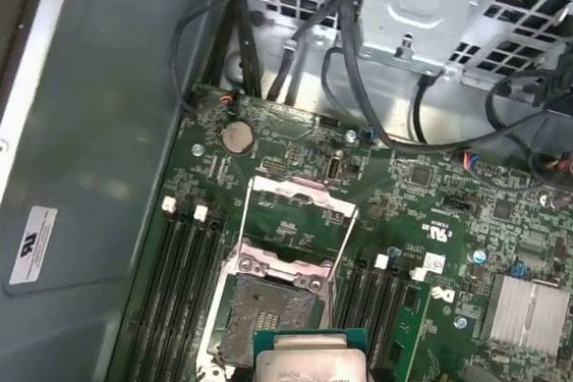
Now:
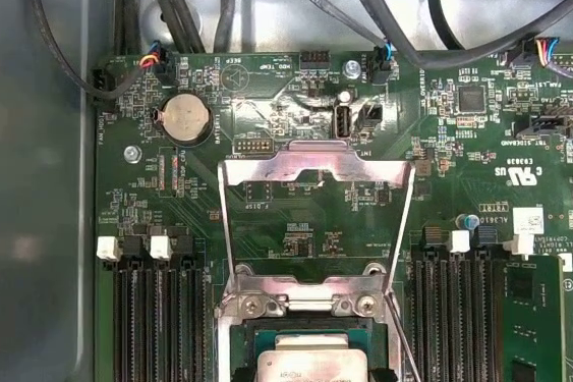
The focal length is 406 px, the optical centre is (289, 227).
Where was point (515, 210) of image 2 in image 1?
[427, 254]
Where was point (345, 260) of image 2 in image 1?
[311, 254]
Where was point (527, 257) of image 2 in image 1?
[417, 282]
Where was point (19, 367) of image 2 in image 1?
[107, 257]
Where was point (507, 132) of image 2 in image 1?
[437, 204]
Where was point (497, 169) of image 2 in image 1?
[423, 225]
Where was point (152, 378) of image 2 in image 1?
[170, 292]
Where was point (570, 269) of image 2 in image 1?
[451, 301]
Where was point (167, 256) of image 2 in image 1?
[203, 219]
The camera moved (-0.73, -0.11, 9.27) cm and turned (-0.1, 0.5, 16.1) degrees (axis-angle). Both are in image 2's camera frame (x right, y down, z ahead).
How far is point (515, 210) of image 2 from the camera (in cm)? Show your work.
Same point in image 1: (427, 254)
Lens distortion: small
Without the rotation = (427, 254) rotated by (0.1, -0.5, -16.1) degrees = (425, 215)
Disparity in x = 425 - 515 = -90 px
Pixels from centre = 425 - 289 = 136 px
Depth = (focal length × move right - pixels from centre × move ahead) / disparity = (406 × (-0.73) - 136 × 9.27) / (-90) = (-296.38 - 1260.72) / (-90) = -1557.1 / (-90) = 17.3 cm
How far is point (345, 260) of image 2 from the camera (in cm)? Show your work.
Same point in image 1: (311, 254)
Lens distortion: small
Without the rotation = (311, 254) rotated by (0.1, -0.5, -16.1) degrees = (314, 247)
Disparity in x = 314 - 345 = -31 px
Pixels from centre = 314 - 289 = 25 px
Depth = (focal length × move right - pixels from centre × move ahead) / disparity = (406 × (-0.73) - 25 × 9.27) / (-31) = (-296.38 - 231.75) / (-31) = -528.13 / (-31) = 17.0 cm
